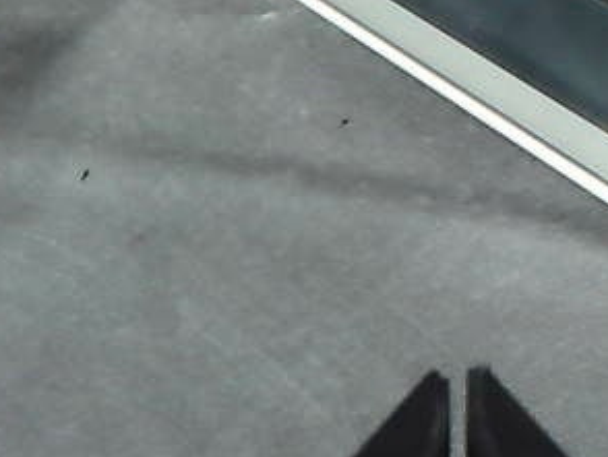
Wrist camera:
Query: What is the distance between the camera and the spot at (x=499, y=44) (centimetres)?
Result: 36.2
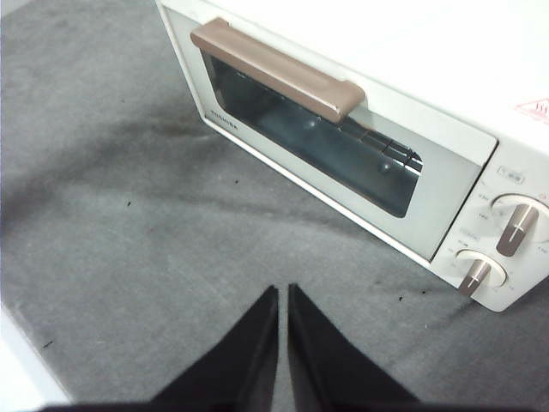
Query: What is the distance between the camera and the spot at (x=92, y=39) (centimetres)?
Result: 62.4
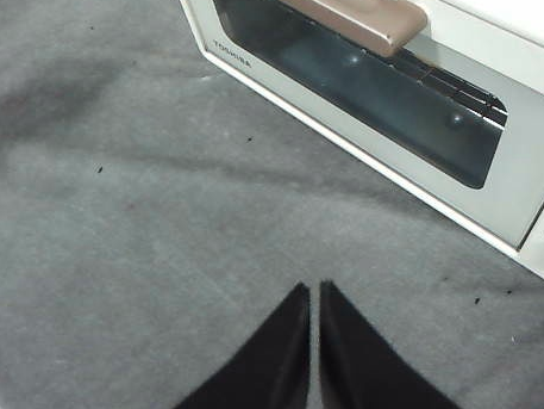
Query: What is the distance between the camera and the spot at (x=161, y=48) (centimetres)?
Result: 51.8
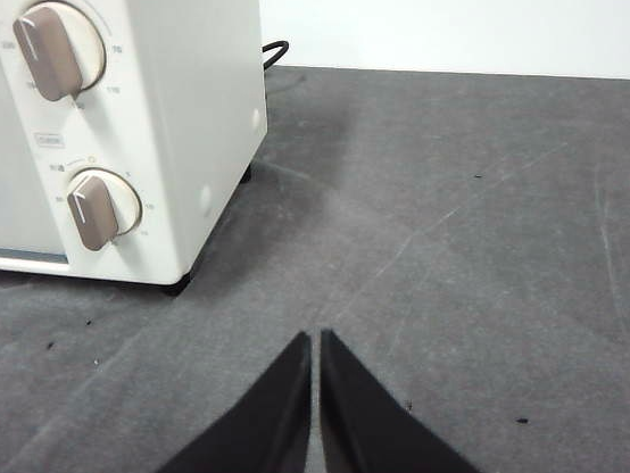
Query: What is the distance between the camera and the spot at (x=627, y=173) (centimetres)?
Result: 44.4
